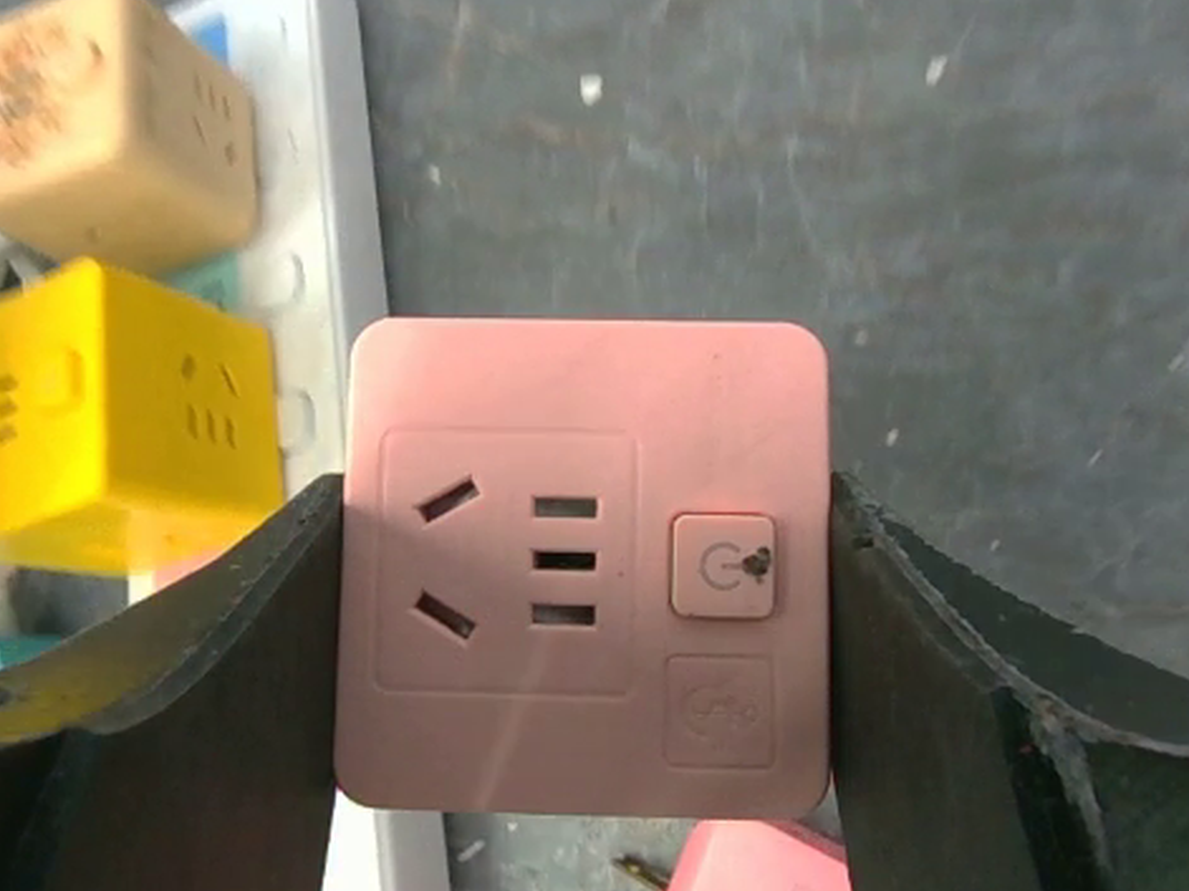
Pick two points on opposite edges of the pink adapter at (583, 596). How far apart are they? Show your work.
Actual span ~ 5.7 cm
Opposite edges: (581, 812), (586, 320)
Span in pixels = sqrt((586 - 581)**2 + (812 - 320)**2) = 492 px
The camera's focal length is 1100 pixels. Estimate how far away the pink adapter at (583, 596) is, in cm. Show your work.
Depth = focal length * actual span / span in pixels = 1100 * 5.7 / 492 = 12.7 cm
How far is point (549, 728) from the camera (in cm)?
12.6
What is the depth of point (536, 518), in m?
0.129
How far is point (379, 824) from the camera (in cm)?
25.4
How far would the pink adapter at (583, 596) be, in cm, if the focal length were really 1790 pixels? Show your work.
Depth = focal length * actual span / span in pixels = 1790 * 5.7 / 492 = 20.7 cm
